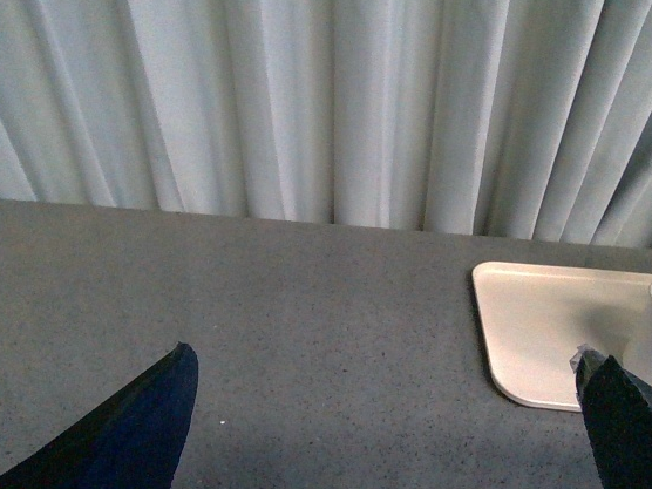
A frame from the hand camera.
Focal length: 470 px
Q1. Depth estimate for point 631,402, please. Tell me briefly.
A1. It's roughly 7.9 centimetres from the lens.

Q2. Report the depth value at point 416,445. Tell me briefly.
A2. Estimated at 35.1 centimetres.

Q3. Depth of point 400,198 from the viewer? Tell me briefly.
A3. Somewhere near 67.6 centimetres.

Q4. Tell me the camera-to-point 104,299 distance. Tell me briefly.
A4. Approximately 52.4 centimetres.

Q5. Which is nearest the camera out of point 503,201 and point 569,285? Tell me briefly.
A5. Going with point 569,285.

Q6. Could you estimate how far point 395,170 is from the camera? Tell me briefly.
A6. Maybe 65.1 centimetres.

